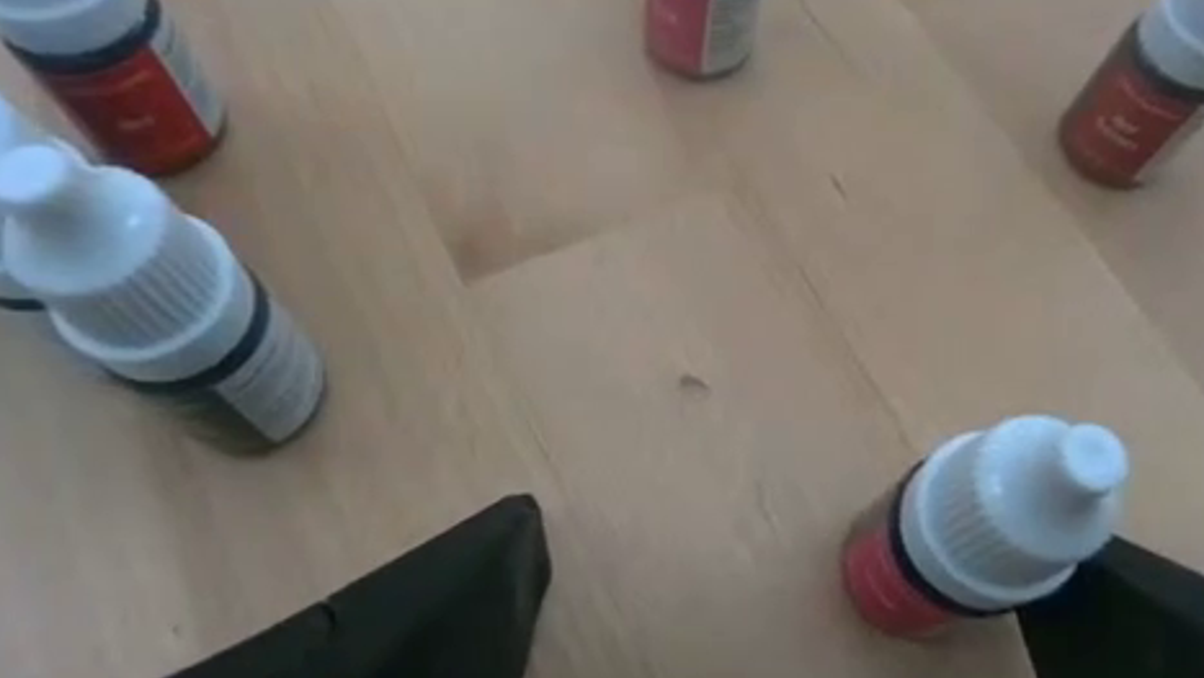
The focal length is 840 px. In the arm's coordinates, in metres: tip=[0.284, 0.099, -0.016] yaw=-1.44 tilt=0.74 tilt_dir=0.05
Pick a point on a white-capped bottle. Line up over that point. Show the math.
White-capped bottle: at (166, 310)
Going straight down, the gripper lands at: (783, 527)
Gap right in the picture ≈ -0.064 m
Gap up in the picture ≈ 0.011 m
Picture right, in the arm's axes = (cos(yaw), sin(yaw)) = (cos(-1.44), sin(-1.44)) = (0.130, -0.991)
Picture up, in the arm's axes = (-sin(yaw), cos(yaw)) = (0.991, 0.130)
Move = gap right × picture right + gap up × picture up = -0.064 × (0.130, -0.991) + 0.011 × (0.991, 0.130) = (0.003, 0.065) m
Target = tip + move = (0.284, 0.099) + (0.003, 0.065) = (0.287, 0.164) m
Length of the move = √(0.003² + 0.065²) = 0.065 m
Lined up to begin with (within 0.02 m)? 0.065 ≥ 0.02, so no
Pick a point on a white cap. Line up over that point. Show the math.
White cap: at (1011, 496)
Going straight down, the gripper lands at: (783, 527)
Gap right in the picture ≈ 0.012 m
Gap up in the picture ≈ -0.006 m (as if seen from straight overhead; perspective puts the point's pixel above the landing spot)
Picture right, in the arm's axes = (cos(yaw), sin(yaw)) = (cos(-1.44), sin(-1.44)) = (0.130, -0.991)
Picture up, in the arm's axes = (-sin(yaw), cos(yaw)) = (0.991, 0.130)
Move = gap right × picture right + gap up × picture up = 0.012 × (0.130, -0.991) + (-0.006) × (0.991, 0.130) = (-0.004, -0.013) m
Target = tip + move = (0.284, 0.099) + (-0.004, -0.013) = (0.280, 0.086) m
Length of the move = √((-0.004)² + (-0.013)²) = 0.014 m
Lined up to begin with (within 0.02 m)? 0.014 < 0.02, so yes
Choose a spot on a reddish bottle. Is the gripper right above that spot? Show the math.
Reddish bottle: at (1184, 55)
Going straight down, the gripper lands at: (783, 527)
Gap right in the picture ≈ 0.052 m
Gap up in the picture ≈ 0.060 m
Picture right, in the arm's axes = (cos(yaw), sin(yaw)) = (cos(-1.44), sin(-1.44)) = (0.130, -0.991)
Picture up, in the arm's axes = (-sin(yaw), cos(yaw)) = (0.991, 0.130)
Move = gap right × picture right + gap up × picture up = 0.052 × (0.130, -0.991) + 0.060 × (0.991, 0.130) = (0.066, -0.044) m
Target = tip + move = (0.284, 0.099) + (0.066, -0.044) = (0.350, 0.055) m
Length of the move = √(0.066² + (-0.044)²) = 0.079 m
Lined up (within 0.02 m)? 0.079 ≥ 0.02, so no
